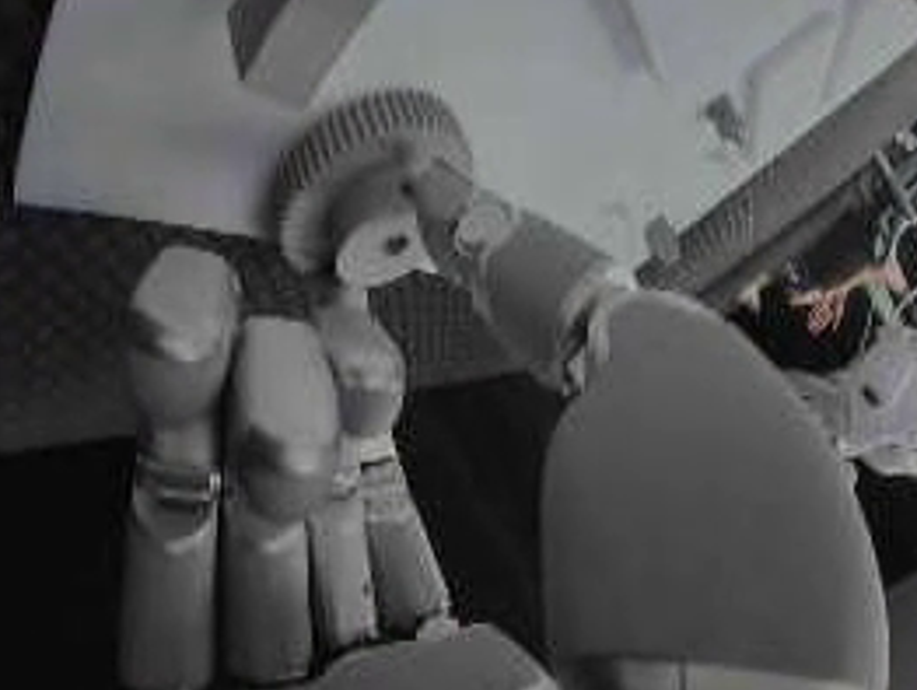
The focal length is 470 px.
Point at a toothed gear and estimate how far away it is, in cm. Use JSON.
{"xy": [351, 141], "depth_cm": 11.0}
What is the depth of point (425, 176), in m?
0.116
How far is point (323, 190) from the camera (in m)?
0.119
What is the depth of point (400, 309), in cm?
24.1
